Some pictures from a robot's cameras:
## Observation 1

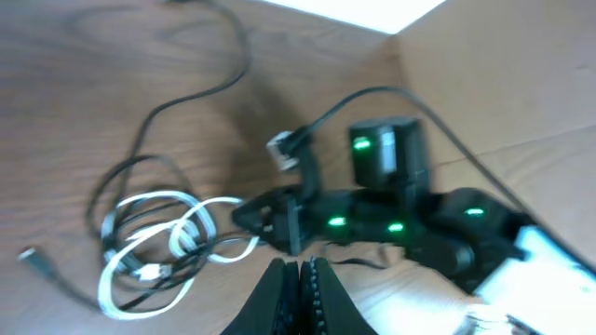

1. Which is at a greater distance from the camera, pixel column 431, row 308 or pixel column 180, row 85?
Pixel column 431, row 308, I'd say.
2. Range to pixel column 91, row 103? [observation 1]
Estimated at 0.340 m.
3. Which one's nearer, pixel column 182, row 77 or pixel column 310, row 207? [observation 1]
Going with pixel column 310, row 207.
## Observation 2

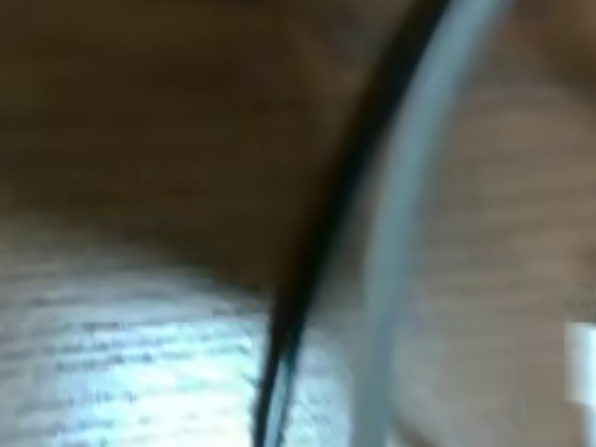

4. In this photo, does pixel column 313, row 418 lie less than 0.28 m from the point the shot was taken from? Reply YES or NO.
YES
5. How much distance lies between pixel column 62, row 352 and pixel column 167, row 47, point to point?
About 0.045 m.
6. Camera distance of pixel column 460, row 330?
I'd estimate 0.122 m.
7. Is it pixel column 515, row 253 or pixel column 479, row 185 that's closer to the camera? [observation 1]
The nearer one is pixel column 515, row 253.
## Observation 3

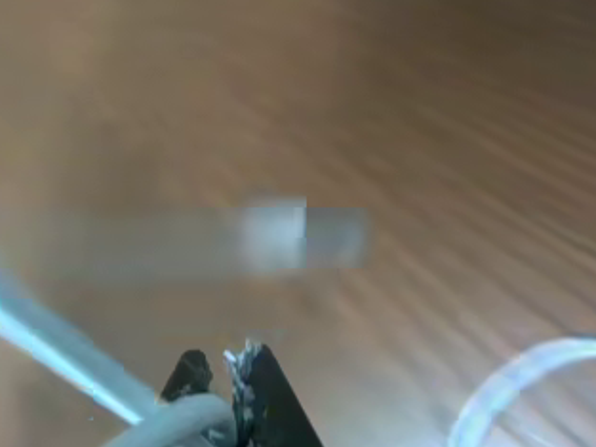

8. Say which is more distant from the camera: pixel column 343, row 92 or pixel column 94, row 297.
It's pixel column 94, row 297.
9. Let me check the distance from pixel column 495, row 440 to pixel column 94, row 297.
approx 0.277 m
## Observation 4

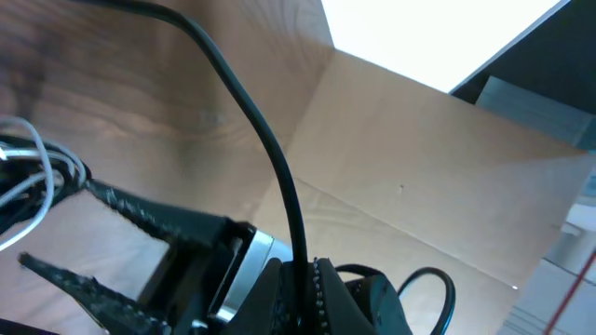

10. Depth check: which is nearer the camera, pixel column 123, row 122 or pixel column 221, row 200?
Should be pixel column 123, row 122.
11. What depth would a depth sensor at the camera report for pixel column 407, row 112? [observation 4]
Roughly 0.878 m from the viewpoint.
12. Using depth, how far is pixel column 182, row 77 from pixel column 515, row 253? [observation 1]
Roughly 0.423 m in a straight line.
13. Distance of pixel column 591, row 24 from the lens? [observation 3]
Maybe 0.239 m.
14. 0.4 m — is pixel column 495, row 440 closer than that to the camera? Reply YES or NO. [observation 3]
YES
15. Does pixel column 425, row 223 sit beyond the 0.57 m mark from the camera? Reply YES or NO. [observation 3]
NO
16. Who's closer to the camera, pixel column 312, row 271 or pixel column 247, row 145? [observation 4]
Pixel column 312, row 271 sits closer.
